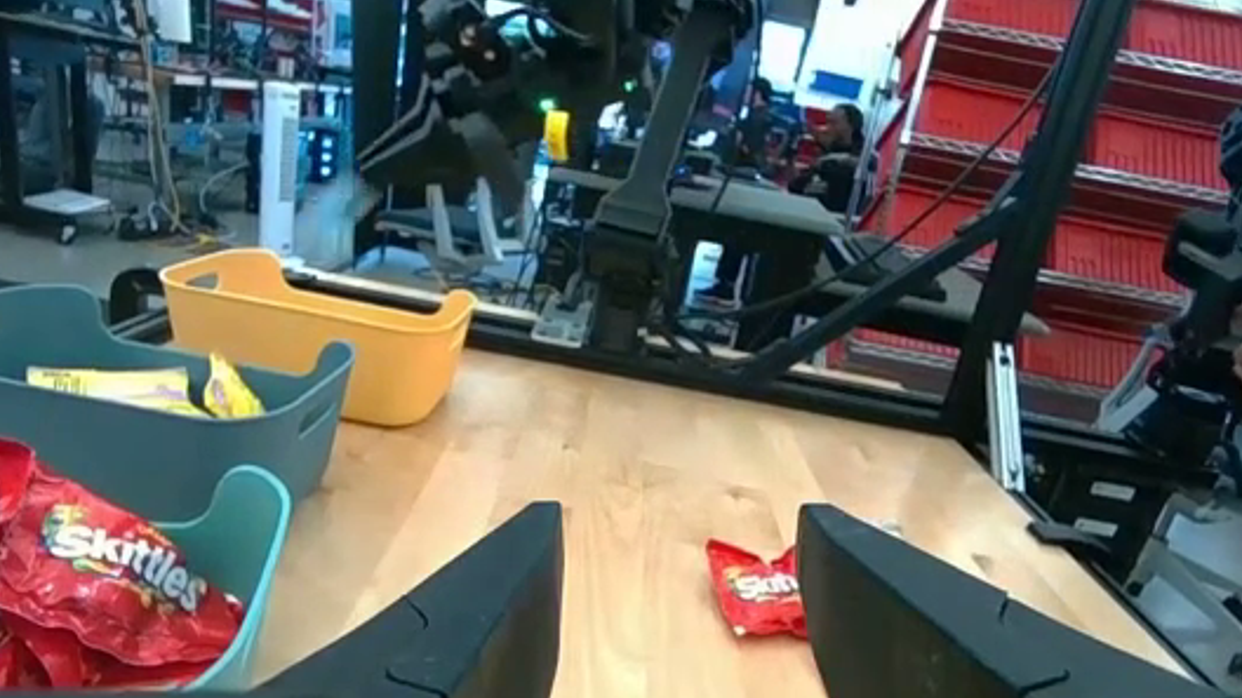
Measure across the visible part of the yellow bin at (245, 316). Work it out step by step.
Real size ≈ 19.4 cm
Edge pixels: (168, 306), (456, 365)
Apparent size = √((456 - 168)² + (365 - 306)²) = 294 px
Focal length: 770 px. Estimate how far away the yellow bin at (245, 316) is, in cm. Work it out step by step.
Depth = focal length × real size / apparent size = 770 × 19.4 / 294 = 50.8 cm
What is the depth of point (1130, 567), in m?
0.823
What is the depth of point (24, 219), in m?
3.514
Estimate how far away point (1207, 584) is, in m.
2.557
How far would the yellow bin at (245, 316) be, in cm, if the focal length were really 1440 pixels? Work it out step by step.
Depth = focal length × real size / apparent size = 1440 × 19.4 / 294 = 95.0 cm
